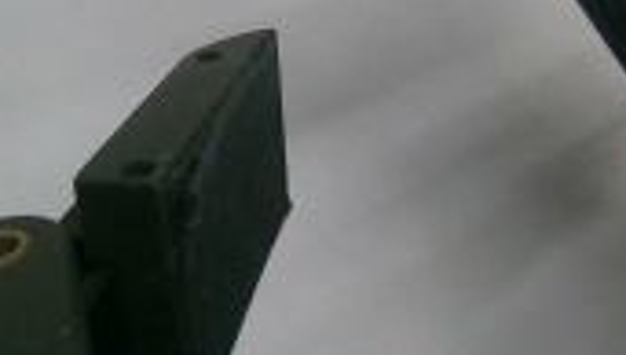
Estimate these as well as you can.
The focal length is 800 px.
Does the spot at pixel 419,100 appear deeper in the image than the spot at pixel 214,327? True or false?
true

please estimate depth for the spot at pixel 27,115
roughly 20.4 cm

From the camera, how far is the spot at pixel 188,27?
roughly 22.7 cm

